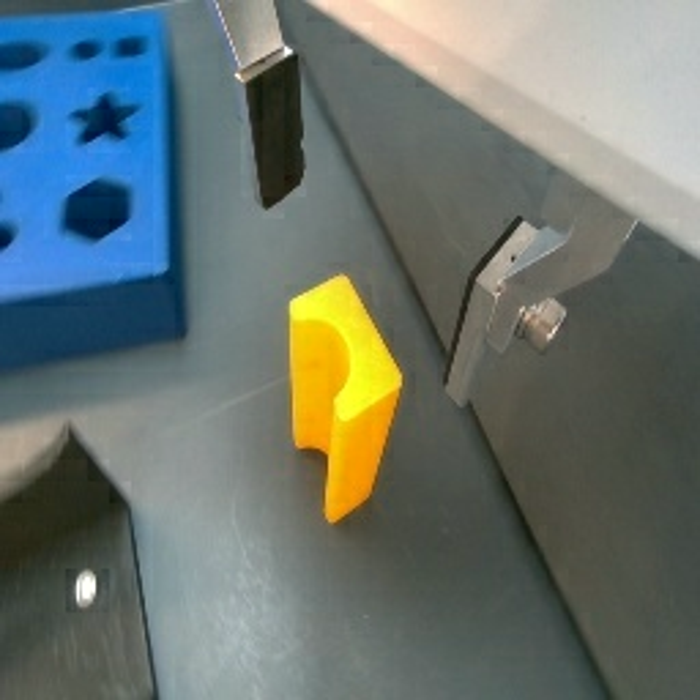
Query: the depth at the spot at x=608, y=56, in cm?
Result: Around 6.2 cm.
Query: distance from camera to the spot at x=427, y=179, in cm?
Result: About 31.3 cm.
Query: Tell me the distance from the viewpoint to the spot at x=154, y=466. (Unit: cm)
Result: Its depth is about 25.0 cm.
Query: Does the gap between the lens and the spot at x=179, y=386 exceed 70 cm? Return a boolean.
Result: False
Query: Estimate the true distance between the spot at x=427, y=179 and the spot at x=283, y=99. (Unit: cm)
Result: Straight line: 20.3 cm.
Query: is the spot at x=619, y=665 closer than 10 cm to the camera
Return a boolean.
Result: False
